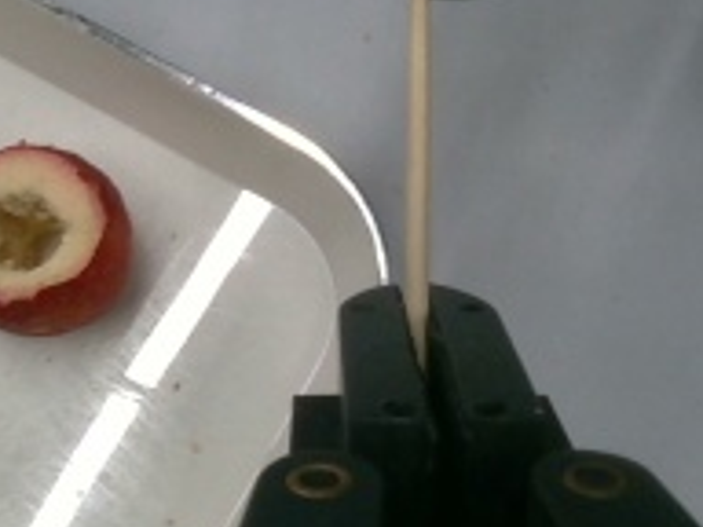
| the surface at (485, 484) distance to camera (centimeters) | 7 |
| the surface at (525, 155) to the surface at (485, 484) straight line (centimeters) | 10 |
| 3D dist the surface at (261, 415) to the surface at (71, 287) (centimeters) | 4 |
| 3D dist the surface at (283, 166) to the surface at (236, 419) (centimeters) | 4 |
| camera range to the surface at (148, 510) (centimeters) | 13 |
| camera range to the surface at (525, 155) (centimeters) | 16 |
